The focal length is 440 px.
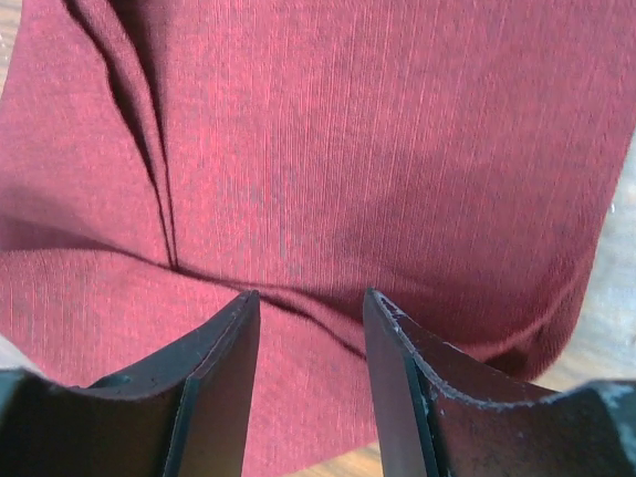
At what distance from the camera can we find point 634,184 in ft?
0.41

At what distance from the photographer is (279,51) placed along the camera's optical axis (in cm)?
15.7

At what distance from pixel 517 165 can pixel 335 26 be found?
0.07m

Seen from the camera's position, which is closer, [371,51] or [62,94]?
[371,51]

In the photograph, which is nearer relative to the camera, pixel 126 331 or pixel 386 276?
pixel 386 276

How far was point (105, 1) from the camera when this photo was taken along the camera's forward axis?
161mm

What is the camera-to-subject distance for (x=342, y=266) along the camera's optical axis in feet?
0.58

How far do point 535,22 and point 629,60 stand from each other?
0.03 m

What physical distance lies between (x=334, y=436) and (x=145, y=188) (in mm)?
148

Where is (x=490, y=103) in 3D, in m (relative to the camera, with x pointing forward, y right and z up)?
(0.133, 0.052, 0.041)

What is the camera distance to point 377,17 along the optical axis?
139 millimetres

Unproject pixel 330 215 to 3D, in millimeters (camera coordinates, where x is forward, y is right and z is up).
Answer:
(170, 5, 9)

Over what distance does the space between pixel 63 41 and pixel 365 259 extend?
0.525 feet

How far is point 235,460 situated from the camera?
10.5 centimetres

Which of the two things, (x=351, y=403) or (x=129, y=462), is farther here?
(x=351, y=403)

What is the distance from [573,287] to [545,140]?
0.05 meters

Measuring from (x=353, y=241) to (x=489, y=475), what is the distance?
0.12m

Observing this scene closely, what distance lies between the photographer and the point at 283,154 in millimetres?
170

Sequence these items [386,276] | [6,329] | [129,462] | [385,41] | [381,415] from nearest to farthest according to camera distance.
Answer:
[129,462]
[381,415]
[385,41]
[386,276]
[6,329]

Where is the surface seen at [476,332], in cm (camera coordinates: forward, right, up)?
(15.9, 5.8, -3.4)

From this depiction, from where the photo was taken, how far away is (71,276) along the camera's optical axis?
23.3 cm

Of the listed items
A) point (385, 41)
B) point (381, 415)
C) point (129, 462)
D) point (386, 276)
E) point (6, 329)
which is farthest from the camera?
point (6, 329)

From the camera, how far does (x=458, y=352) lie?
0.09 m
